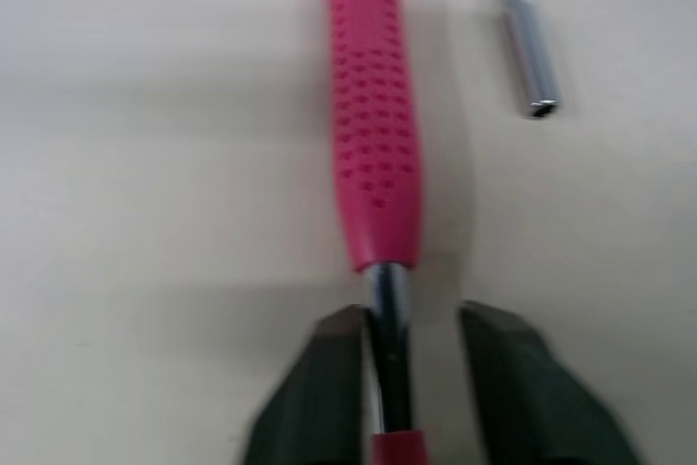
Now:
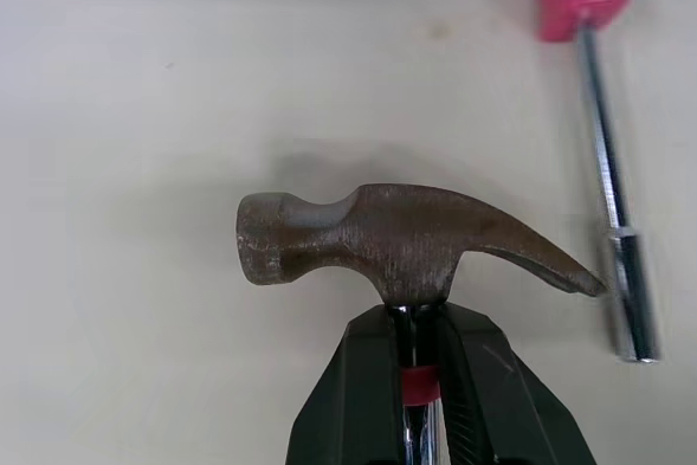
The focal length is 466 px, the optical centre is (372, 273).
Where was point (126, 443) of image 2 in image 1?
[29, 180]
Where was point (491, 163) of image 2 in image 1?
out of view
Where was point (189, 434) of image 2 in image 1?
[92, 169]
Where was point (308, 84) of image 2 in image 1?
out of view
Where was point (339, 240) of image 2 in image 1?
out of view
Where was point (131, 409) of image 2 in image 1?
[39, 150]
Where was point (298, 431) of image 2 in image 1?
on the gripper
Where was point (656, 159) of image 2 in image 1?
out of view
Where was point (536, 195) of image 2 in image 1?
out of view
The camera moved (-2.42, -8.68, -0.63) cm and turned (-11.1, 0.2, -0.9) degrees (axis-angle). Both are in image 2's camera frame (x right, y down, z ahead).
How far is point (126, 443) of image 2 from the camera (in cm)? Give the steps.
In image 1: (29, 180)
Lens distortion: too large to triangulate
Depth ≈ 11.2 cm
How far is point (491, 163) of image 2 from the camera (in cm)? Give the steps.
In image 1: out of view, so can't triangulate
Depth ≈ 11.8 cm
